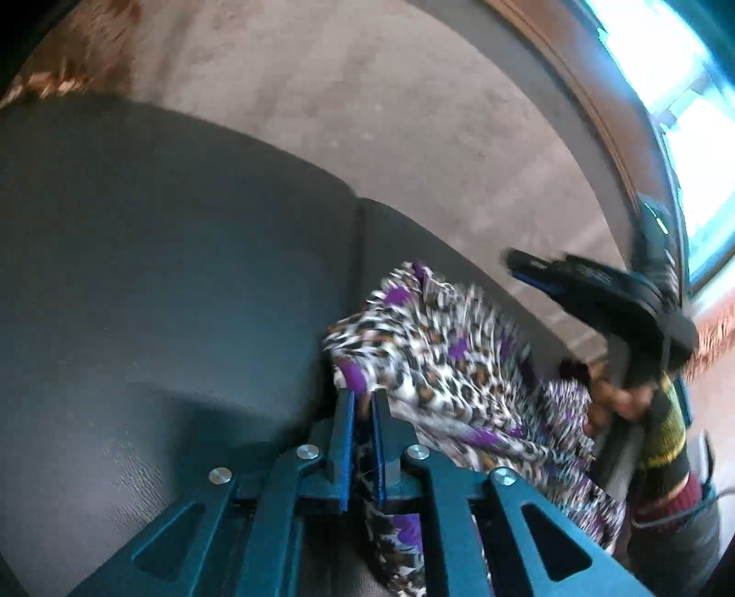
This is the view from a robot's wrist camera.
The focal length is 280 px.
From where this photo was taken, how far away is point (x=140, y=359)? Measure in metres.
around 0.132 m
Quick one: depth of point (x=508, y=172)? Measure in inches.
around 13.2 in
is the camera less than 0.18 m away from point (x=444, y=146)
no
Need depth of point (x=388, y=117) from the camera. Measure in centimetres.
around 28.4 cm
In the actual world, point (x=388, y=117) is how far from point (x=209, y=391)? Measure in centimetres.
around 34.4 cm
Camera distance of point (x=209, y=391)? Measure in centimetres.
around 15.0 cm
